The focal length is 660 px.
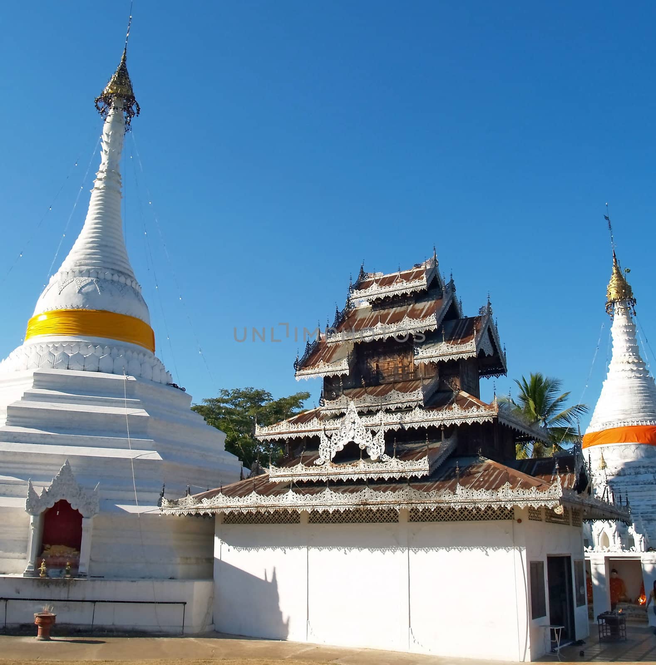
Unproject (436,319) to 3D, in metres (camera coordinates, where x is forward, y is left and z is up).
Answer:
(22.78, -3.74, 0.45)

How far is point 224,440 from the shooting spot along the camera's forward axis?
27.6 metres

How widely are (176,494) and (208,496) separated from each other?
8.77 feet

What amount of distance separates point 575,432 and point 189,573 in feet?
87.4

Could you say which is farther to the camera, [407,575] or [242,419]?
[242,419]

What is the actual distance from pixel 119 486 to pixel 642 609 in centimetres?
2214

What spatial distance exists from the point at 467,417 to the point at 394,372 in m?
4.79

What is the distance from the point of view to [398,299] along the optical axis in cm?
2553

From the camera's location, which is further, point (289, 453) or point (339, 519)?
point (289, 453)

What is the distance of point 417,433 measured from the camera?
2097 cm

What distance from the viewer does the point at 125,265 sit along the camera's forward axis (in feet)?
98.8

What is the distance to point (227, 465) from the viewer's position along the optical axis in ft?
87.2

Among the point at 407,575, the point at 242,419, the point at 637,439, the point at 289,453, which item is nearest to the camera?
the point at 407,575

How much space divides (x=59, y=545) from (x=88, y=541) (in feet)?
3.33

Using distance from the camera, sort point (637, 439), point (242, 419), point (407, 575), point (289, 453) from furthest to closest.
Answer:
point (242, 419), point (637, 439), point (289, 453), point (407, 575)

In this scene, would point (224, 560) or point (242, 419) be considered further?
point (242, 419)

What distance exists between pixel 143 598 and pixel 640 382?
3010 cm

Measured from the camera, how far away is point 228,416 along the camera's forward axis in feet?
173

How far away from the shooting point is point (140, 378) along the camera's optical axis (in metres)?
26.9

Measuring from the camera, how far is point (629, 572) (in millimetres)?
32656

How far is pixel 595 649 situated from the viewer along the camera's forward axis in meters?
18.5

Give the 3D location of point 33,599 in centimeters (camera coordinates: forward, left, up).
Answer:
(1881, 839, -762)

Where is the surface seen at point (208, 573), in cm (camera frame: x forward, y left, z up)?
(2236, 405, -816)
